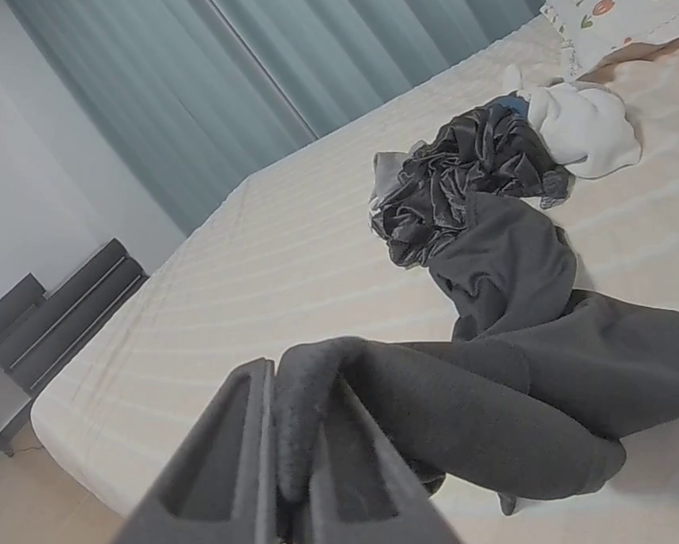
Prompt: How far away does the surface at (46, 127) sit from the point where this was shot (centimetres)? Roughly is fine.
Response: about 237 centimetres

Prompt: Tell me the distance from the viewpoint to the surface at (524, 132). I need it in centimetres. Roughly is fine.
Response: about 52 centimetres

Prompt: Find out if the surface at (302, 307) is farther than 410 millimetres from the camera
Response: yes

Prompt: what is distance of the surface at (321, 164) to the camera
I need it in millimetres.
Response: about 1387 millimetres

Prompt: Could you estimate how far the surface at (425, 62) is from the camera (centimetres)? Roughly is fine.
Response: about 161 centimetres

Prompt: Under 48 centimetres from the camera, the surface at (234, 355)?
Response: no

